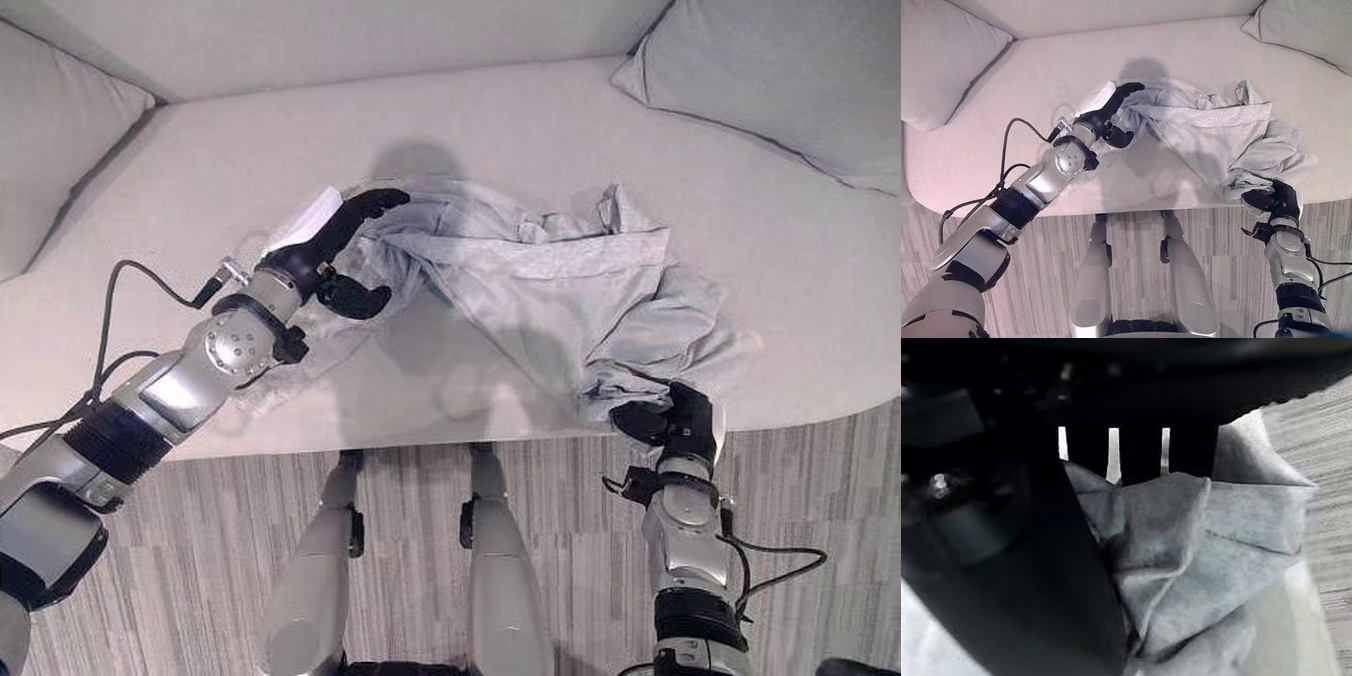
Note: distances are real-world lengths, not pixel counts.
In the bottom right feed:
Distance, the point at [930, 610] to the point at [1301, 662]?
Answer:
14.5 centimetres
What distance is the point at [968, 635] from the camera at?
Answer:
7.5 centimetres
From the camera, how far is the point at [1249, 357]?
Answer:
5.7 centimetres
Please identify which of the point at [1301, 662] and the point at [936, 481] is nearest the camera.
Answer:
the point at [936, 481]
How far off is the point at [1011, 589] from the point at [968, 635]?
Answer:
1.9 centimetres
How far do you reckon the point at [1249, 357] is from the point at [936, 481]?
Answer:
5.7 centimetres
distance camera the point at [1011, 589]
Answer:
6.9 centimetres
